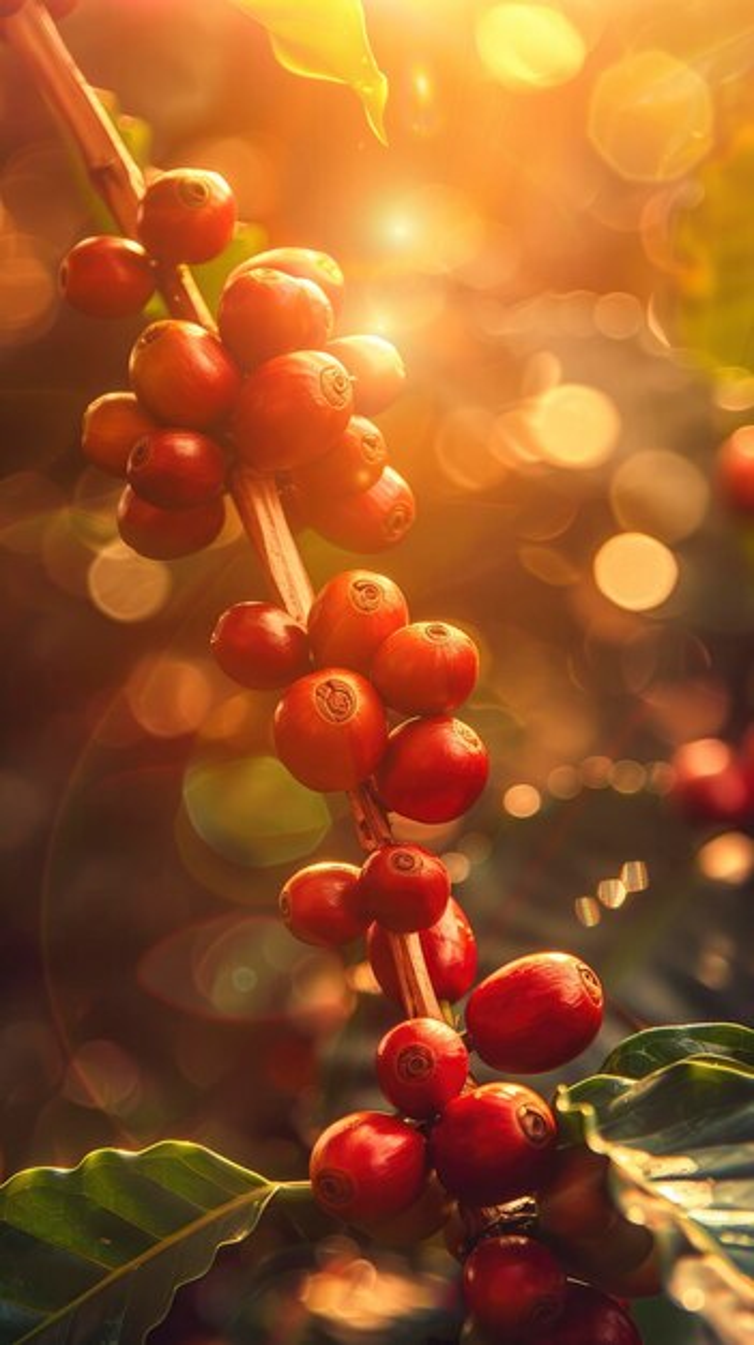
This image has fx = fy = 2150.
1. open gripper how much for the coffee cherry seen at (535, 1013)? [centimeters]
~1.2 cm
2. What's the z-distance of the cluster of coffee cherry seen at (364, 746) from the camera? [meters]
~0.237 m
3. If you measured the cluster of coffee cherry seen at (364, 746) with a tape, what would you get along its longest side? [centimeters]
~13.6 cm
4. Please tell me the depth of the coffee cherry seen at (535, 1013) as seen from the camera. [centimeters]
~23.6 cm
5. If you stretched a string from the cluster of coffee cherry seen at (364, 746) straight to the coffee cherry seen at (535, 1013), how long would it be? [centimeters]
~3.5 cm
